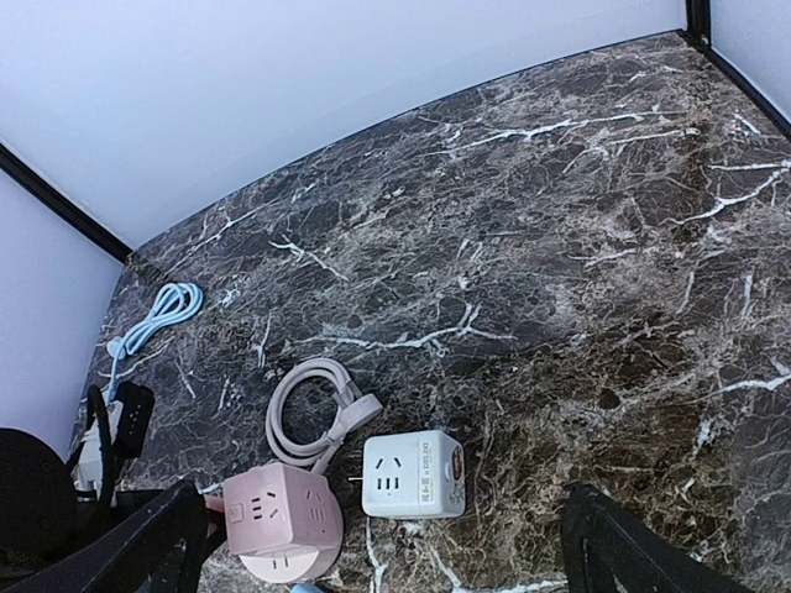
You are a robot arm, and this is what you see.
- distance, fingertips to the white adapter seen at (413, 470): 0.175 metres
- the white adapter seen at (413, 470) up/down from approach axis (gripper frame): down: 0.123 metres
